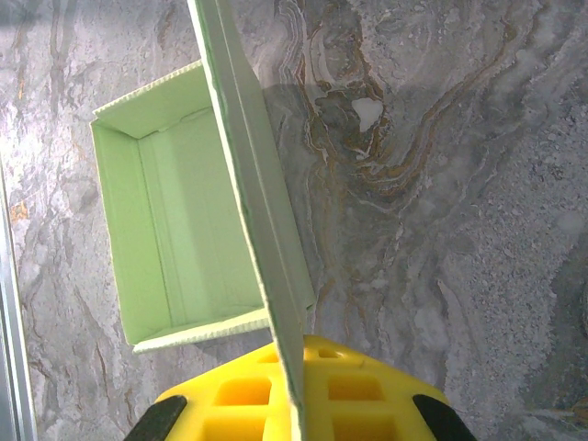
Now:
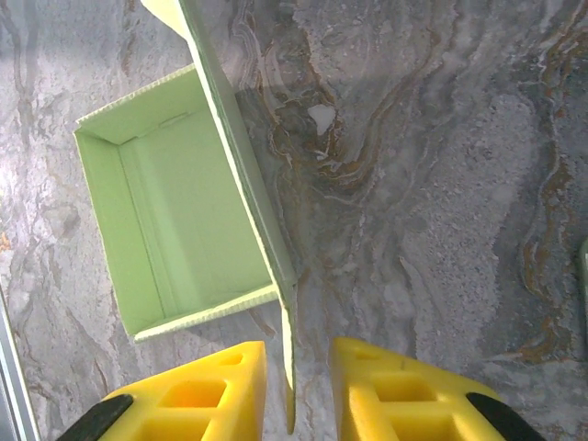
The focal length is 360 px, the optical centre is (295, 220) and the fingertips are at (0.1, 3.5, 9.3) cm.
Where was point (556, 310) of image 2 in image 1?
out of view
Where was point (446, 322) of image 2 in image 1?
[483, 361]
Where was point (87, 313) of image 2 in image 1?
[94, 295]
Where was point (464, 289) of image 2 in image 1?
[510, 327]
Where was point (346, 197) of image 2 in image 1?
[384, 205]
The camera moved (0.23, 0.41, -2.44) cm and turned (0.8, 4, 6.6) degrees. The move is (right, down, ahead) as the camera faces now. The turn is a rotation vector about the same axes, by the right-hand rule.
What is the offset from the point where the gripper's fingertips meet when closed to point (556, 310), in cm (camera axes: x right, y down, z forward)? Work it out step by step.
Match in image 1: out of view, so can't triangulate
Depth by eye ≈ 21.1 cm
Right of the camera ≈ 15.5 cm
Down from the camera ≈ 5.4 cm
From the fingertips = (right, down, depth) - fingertips = (15.5, 5.4, 21.1) - (0.1, 3.5, 9.3) = (15.4, 1.9, 11.8) cm
If I closed now, would that point be between the fingertips? no
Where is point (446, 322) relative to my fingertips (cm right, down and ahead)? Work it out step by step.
Match in image 1: (483, 361)
Lens distortion: small
With the camera's turn undone = (483, 361) rotated by (-0.8, -4, -6.6) degrees = (468, 341)
Shift in x = 468 - 446 = 22 px
Pixels from centre = 468 - 295 = 173 px
Depth = (focal length * move right - pixels from centre * move ahead) / shift = (360 * 0.23 - 173 * (-2.44)) / 22 = (82.8 - (-422.12)) / 22 = 504.92 / 22 = 23.0 cm
Right of the camera = (x - centre x) * depth / focal length = (446 - 295) * 23.0 / 360 = 9.6 cm
Down from the camera = (y - centre y) * depth / focal length = (322 - 220) * 23.0 / 360 = 6.5 cm
From the fingertips = (right, down, depth) - fingertips = (9.6, 6.5, 23.0) - (0.1, 3.5, 9.3) = (9.5, 3.0, 13.7) cm
If I closed now, would that point be between the fingertips? no
